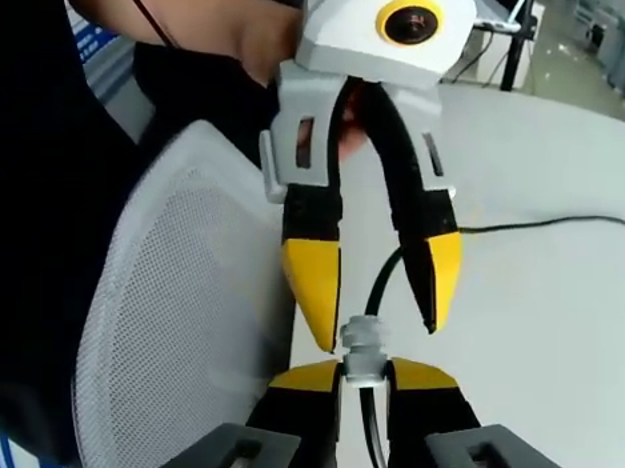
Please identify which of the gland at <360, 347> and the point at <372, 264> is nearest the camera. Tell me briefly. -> Looks like the gland at <360, 347>.
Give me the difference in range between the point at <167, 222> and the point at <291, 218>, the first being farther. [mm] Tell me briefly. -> Roughly 131 mm farther from the camera.
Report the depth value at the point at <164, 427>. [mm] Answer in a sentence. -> It's roughly 184 mm from the lens.
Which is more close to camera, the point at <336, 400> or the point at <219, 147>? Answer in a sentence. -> The point at <336, 400> is closest.
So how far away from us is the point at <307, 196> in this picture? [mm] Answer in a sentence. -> The camera is 113 mm from the point at <307, 196>.
